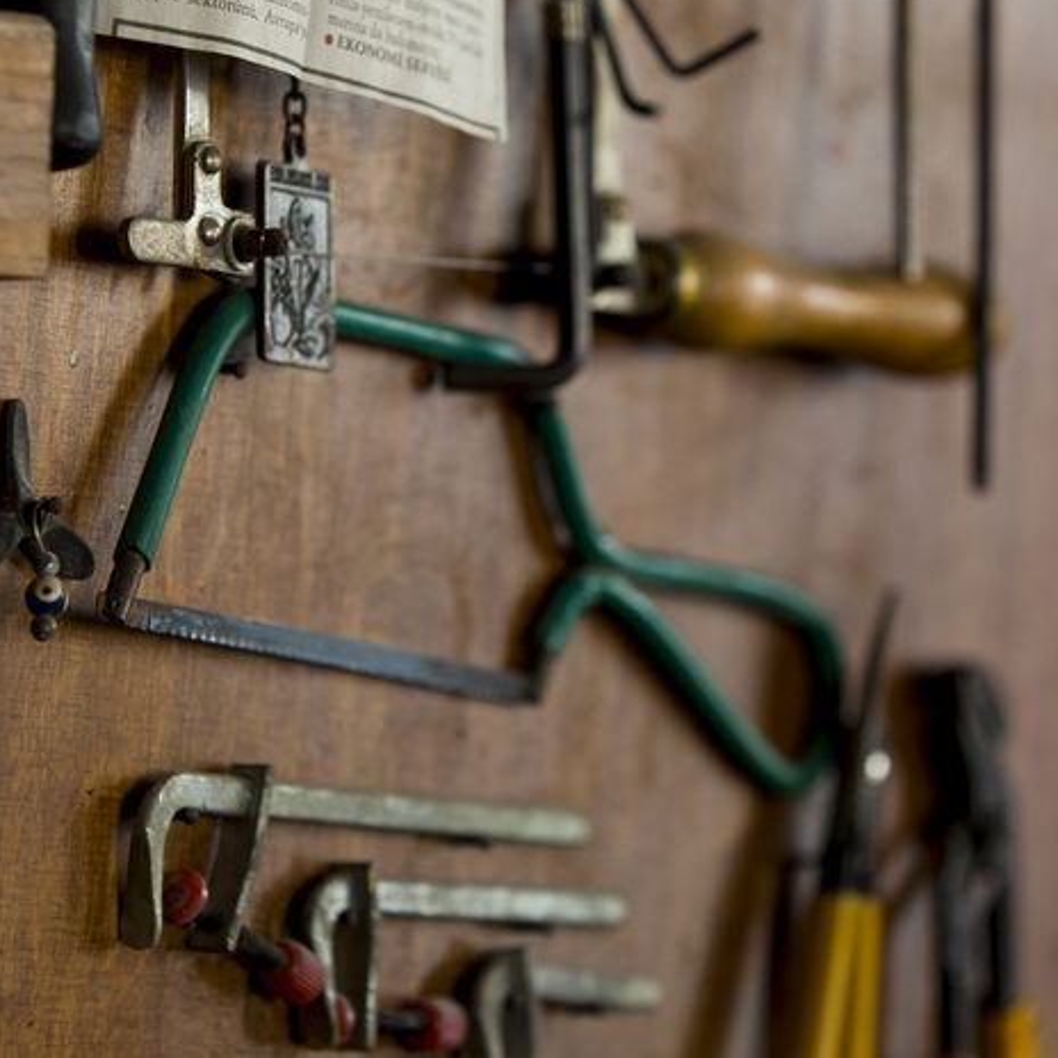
1. Can you tell how far the tool handle at (808, 306) is from the camera? Reply in plain English.
It's about 34.4 inches away.
2. Need depth of the hanging tool at (559, 609) from the camera. Reply in plain English.
It's about 32.8 inches away.
3. what length is the metal pendant
Reply in plain English.
Best guess, 1.8 inches.
